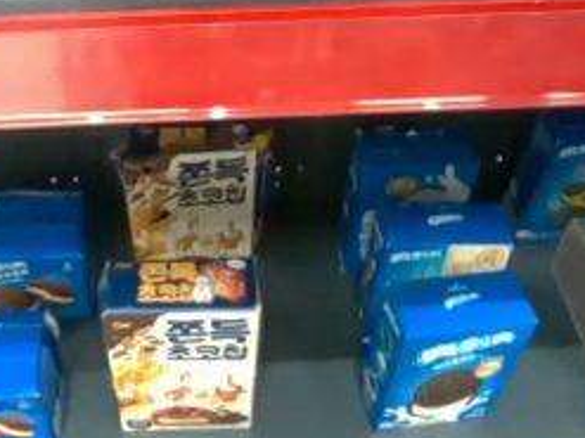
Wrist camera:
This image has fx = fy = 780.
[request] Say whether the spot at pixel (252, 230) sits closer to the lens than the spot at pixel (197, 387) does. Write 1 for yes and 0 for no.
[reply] 0
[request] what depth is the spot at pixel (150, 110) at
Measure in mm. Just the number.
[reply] 294
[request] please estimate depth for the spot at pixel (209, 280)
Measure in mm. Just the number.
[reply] 502
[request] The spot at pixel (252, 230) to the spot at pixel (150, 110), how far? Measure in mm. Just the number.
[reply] 361
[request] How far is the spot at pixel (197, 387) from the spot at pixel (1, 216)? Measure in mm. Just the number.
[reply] 222
